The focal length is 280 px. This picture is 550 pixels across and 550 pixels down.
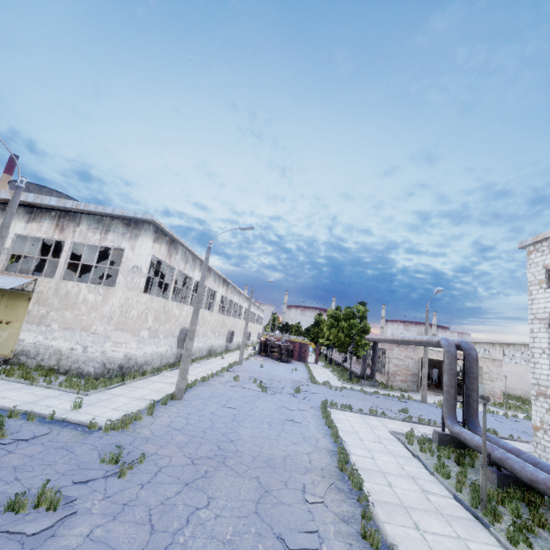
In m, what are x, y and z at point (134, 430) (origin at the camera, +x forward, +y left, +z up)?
(10.05, 5.14, -5.70)

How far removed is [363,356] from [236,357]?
16.5 m

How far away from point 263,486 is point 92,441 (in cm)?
567

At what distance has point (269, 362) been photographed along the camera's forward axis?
38.5m

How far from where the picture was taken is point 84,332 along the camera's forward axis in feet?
54.0

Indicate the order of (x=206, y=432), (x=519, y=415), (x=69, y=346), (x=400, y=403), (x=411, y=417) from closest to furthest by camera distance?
(x=206, y=432)
(x=69, y=346)
(x=411, y=417)
(x=400, y=403)
(x=519, y=415)

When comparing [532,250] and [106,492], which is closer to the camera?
[106,492]

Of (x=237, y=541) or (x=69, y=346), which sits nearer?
(x=237, y=541)

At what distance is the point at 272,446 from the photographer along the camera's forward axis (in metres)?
10.6

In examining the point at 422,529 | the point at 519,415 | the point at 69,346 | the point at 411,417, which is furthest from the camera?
the point at 519,415

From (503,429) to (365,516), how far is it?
19224 millimetres

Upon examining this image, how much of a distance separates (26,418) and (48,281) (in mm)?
10399

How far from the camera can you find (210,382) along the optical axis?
1989cm

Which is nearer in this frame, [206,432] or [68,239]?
[206,432]

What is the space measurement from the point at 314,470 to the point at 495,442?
8.34 meters

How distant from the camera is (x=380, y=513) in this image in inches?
289

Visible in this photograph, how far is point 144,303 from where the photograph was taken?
59.6 feet

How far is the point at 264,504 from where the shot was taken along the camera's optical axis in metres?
6.99

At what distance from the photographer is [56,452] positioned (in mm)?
7875

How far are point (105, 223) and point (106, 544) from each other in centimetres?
1722

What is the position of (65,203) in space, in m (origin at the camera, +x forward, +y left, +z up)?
(17.67, 13.45, 4.61)

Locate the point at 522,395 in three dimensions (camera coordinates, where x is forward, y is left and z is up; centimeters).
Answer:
(3941, -3553, -1730)

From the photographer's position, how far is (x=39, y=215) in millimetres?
18328
